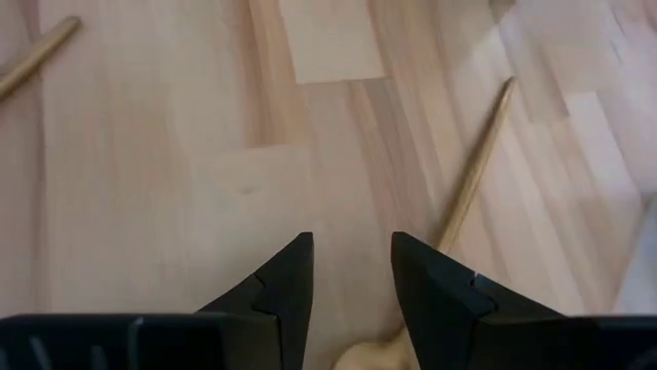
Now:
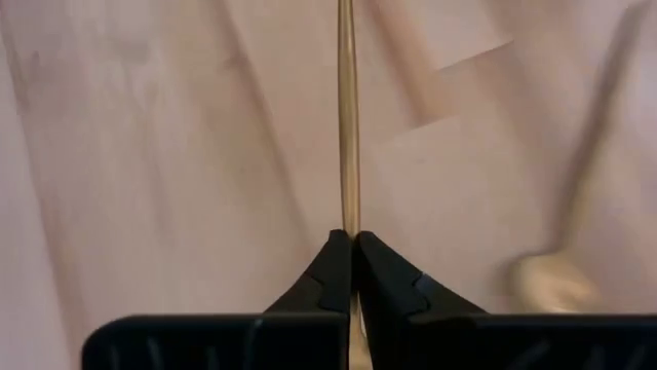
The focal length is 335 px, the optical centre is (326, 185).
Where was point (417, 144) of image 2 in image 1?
[251, 168]
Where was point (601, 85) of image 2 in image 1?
[469, 148]
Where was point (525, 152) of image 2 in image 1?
[380, 205]
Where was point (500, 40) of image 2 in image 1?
[377, 72]
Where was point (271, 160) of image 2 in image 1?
[25, 145]
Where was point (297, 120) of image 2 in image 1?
[88, 98]
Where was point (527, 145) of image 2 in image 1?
[383, 197]
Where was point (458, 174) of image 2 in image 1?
[295, 217]
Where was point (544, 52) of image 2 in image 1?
[420, 98]
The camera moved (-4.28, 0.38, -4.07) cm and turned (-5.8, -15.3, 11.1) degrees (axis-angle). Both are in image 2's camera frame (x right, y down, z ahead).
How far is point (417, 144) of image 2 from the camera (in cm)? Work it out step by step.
In image 1: (251, 168)
Lens distortion: small
Without the rotation = (251, 168) rotated by (5.8, 15.3, -11.1) degrees = (336, 141)
Parallax in x = 336 - 417 = -81 px
Pixels from centre = 336 - 326 = 10 px
Depth = (focal length × move right - pixels from centre × move ahead) / parallax = (335 × (-4.28) - 10 × (-4.07)) / (-81) = (-1433.8 - (-40.7)) / (-81) = -1393.1 / (-81) = 17.2 cm
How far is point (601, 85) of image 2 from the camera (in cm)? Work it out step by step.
In image 1: (469, 148)
Lens distortion: small
Without the rotation = (469, 148) rotated by (5.8, 15.3, -11.1) degrees = (580, 62)
Parallax in y = 62 - 85 = -23 px
Pixels from centre = 62 - 185 = -123 px
Depth = (focal length × move down - pixels from centre × move ahead) / parallax = (335 × 0.38 - (-123) × (-4.07)) / (-23) = (127.3 - 500.61) / (-23) = -373.31 / (-23) = 16.2 cm
